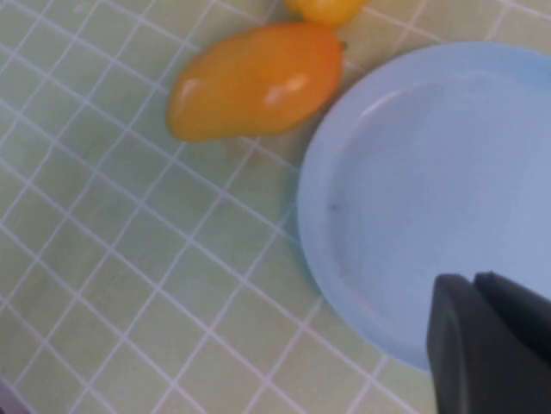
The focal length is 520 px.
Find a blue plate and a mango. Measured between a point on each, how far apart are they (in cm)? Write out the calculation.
Blue plate: at (344, 259), depth ≈ 31.9 cm
Mango: at (255, 79), depth ≈ 31.8 cm
Gap across the image ≈ 12.2 cm
Depth gap = 31.9 - 31.8 = 0.1 cm
Distance = sqrt(gap across the image^2 + depth gap^2) = sqrt(12.2^2 + 0.1^2) = 12.2 cm
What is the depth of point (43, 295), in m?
0.396
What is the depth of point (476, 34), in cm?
33.3
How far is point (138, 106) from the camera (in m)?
0.412
